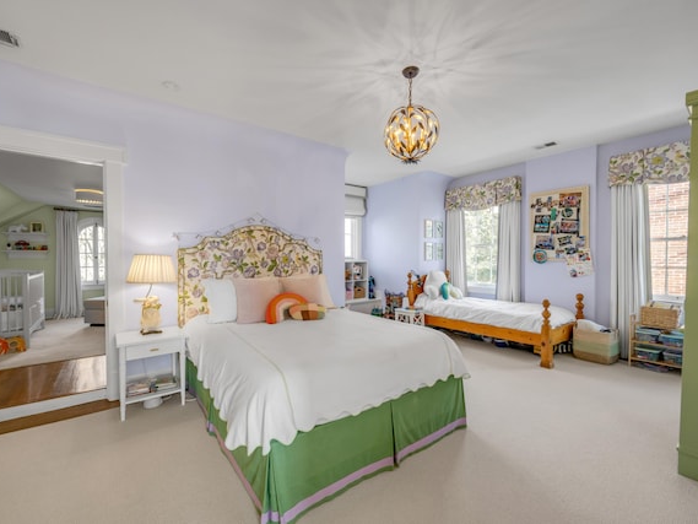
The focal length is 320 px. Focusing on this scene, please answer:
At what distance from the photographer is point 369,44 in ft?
7.31

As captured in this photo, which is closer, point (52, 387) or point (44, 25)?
point (44, 25)

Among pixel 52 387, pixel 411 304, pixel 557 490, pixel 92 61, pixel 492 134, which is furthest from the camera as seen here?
pixel 411 304

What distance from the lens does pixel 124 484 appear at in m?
1.80

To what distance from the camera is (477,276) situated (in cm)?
570

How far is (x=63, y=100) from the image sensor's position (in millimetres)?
2557

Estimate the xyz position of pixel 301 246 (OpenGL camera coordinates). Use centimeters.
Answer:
(-60, 20, -397)

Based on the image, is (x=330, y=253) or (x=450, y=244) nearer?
(x=330, y=253)

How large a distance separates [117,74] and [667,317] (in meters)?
5.83

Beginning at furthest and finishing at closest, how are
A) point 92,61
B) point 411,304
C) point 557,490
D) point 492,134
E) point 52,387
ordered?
1. point 411,304
2. point 492,134
3. point 52,387
4. point 92,61
5. point 557,490

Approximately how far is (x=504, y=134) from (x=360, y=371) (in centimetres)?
346

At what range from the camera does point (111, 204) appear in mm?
2742

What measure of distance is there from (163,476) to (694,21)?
4248 mm

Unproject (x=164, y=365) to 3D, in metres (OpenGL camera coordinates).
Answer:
(-1.82, -1.01, -3.10)

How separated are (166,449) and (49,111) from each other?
9.12 feet

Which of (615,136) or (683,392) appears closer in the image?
(683,392)

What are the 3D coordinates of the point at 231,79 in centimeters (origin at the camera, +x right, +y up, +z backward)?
(-98, 151, -263)

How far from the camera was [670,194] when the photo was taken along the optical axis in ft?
12.9

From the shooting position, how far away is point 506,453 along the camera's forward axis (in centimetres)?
218

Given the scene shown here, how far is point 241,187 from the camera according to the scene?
3.51 m

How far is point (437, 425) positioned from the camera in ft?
7.58

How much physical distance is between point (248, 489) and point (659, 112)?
4872mm

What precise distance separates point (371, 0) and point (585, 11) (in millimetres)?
1283
